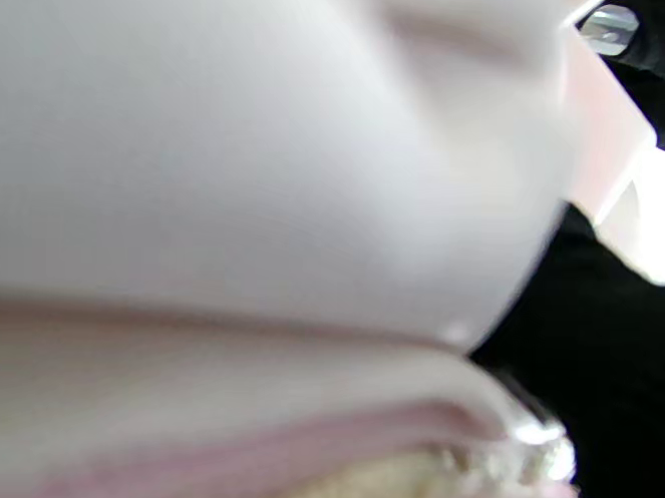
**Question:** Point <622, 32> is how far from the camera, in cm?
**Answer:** 18.2 cm

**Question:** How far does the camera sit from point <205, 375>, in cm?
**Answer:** 6.8 cm

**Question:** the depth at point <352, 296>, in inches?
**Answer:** 3.0 in

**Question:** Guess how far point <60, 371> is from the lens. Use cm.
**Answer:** 6.3 cm

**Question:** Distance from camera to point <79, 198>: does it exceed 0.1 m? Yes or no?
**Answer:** No

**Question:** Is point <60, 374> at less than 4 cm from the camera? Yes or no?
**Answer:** No

